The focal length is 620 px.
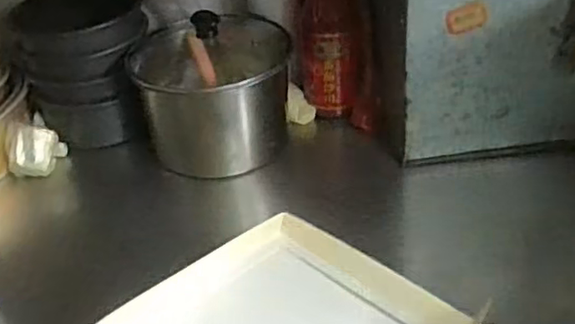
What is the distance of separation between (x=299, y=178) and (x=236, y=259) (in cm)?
24.6

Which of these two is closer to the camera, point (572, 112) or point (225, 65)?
point (572, 112)

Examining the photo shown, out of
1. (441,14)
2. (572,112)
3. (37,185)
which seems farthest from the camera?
(37,185)

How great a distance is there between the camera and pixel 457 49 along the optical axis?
0.627 metres

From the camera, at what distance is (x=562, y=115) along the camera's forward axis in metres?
0.683

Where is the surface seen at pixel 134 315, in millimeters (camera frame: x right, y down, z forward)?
(-126, 125, 523)

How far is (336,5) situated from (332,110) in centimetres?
13.4

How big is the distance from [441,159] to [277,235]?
0.218 meters

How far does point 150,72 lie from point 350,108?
0.256 metres

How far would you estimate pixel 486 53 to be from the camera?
2.078ft

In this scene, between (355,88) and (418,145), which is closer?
(418,145)

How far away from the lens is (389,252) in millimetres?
779

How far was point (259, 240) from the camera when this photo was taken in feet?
2.007

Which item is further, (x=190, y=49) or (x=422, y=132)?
(x=190, y=49)

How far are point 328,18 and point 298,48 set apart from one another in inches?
2.43

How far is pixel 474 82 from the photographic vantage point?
652 millimetres

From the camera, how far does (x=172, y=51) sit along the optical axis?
780 mm

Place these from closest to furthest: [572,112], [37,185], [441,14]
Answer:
[441,14]
[572,112]
[37,185]

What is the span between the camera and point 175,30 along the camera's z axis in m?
0.779

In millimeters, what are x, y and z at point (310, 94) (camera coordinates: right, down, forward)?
(28, -86, 783)

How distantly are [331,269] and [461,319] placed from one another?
127mm

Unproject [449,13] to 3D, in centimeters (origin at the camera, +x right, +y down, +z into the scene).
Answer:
(15.8, -14.5, 60.3)

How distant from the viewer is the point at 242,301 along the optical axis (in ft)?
1.847
